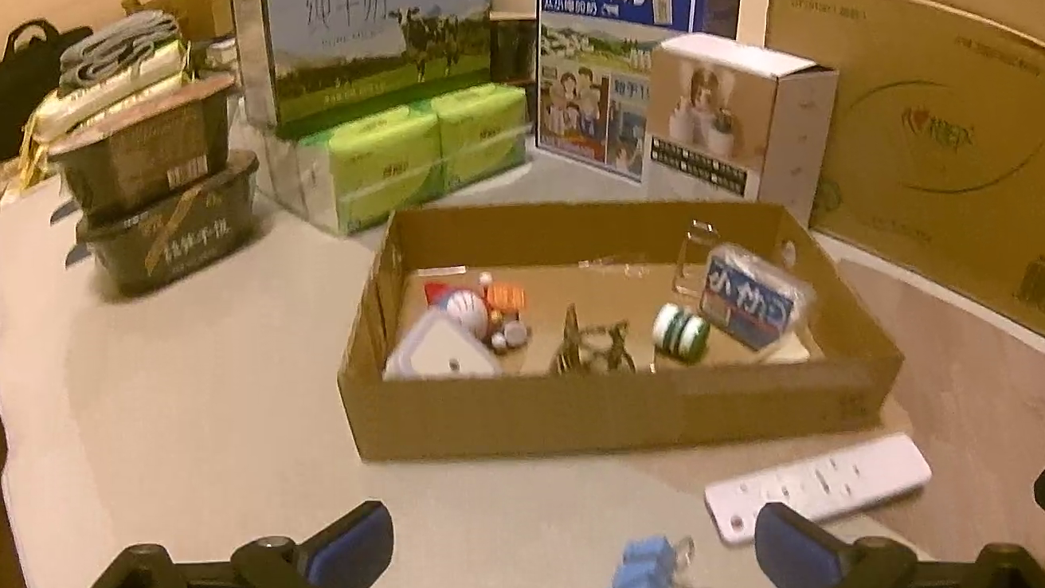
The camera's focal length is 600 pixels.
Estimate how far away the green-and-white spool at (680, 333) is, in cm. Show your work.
True size ≈ 4.0 cm
Opposite edges: (653, 324), (707, 343)
Size in pixels = √((707 − 653)² + (343 − 324)²) = 57 px
Distance = focal length × true size ÷ size in pixels = 600 × 4.0 ÷ 57 = 42.1 cm
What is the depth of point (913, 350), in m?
0.445
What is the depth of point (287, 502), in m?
0.311
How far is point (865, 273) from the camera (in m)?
0.536
